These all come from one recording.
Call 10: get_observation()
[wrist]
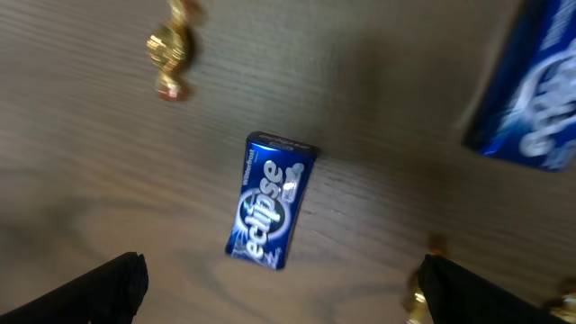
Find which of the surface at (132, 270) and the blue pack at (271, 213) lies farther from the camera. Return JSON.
{"value": "blue pack at (271, 213)"}
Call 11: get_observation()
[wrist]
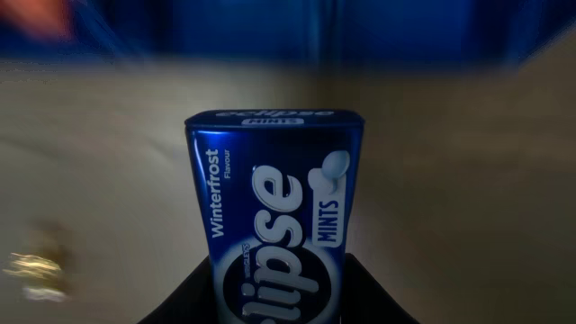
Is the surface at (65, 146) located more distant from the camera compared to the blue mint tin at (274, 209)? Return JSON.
{"value": true}
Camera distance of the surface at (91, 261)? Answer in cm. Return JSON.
{"value_cm": 20.8}
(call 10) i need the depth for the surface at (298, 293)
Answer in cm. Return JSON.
{"value_cm": 20.3}
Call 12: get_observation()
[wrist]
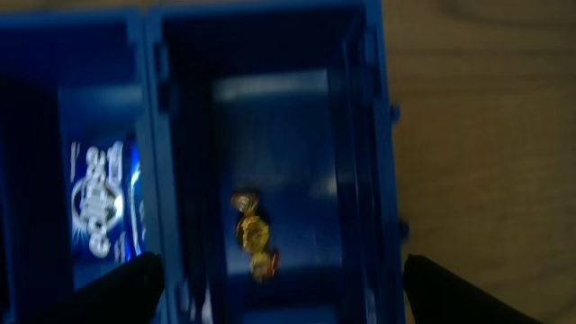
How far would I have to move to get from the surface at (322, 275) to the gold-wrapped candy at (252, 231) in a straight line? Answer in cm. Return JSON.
{"value_cm": 5.5}
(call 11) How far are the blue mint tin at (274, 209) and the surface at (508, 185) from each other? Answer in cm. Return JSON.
{"value_cm": 19.7}
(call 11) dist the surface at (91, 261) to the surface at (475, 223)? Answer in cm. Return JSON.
{"value_cm": 26.8}
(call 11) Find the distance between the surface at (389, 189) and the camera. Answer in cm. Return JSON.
{"value_cm": 19.6}
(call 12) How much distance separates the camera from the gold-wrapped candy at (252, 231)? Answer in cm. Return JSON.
{"value_cm": 19.0}
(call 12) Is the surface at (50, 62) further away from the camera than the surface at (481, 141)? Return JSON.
{"value": false}
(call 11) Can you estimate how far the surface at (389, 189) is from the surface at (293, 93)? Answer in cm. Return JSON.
{"value_cm": 8.9}
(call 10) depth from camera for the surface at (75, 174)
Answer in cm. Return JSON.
{"value_cm": 20.3}
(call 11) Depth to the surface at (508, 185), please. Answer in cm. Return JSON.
{"value_cm": 19.4}
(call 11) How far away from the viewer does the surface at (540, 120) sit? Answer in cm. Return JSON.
{"value_cm": 18.6}
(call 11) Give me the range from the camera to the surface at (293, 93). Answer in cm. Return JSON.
{"value_cm": 18.6}
